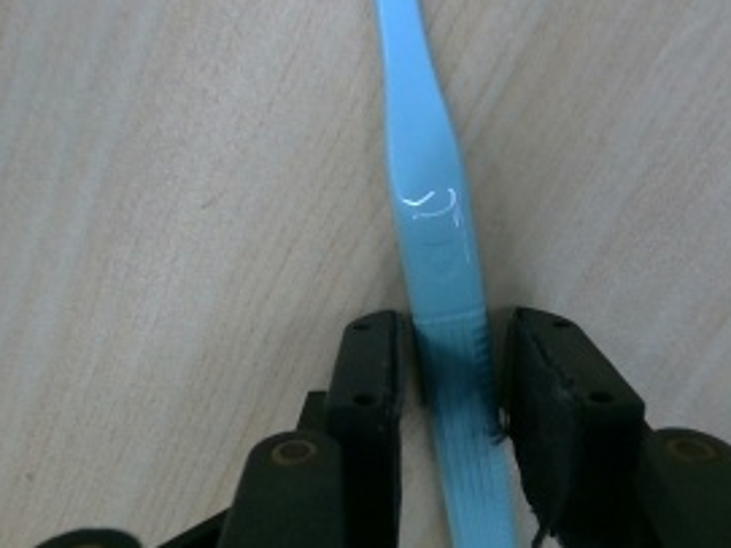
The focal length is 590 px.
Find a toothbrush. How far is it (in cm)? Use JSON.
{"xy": [424, 155], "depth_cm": 9.3}
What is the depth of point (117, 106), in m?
0.094
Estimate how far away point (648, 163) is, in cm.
9.8
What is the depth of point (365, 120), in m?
0.095
